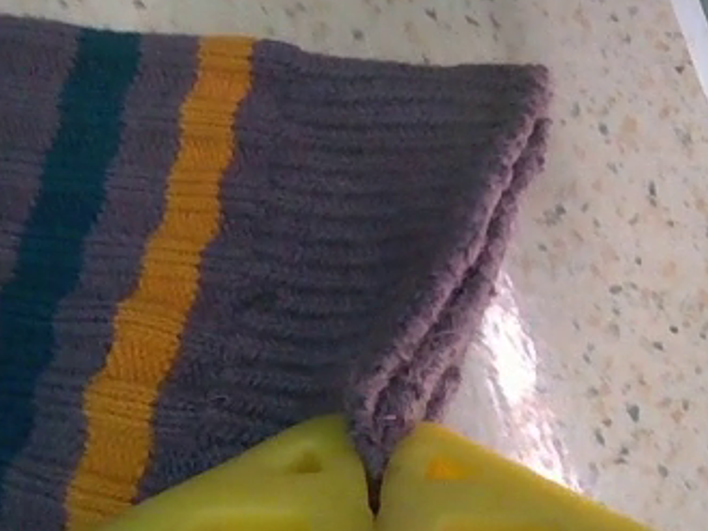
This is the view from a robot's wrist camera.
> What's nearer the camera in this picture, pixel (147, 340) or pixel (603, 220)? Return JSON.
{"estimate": "pixel (147, 340)"}
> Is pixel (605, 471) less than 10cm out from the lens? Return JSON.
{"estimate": false}
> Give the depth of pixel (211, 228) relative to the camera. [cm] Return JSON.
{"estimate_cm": 13.5}
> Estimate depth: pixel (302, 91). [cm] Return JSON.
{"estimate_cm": 13.8}
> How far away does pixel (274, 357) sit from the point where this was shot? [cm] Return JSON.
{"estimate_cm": 12.6}
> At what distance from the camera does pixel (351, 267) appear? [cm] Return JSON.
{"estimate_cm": 12.5}
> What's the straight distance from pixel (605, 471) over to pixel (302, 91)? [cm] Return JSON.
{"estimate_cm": 9.2}
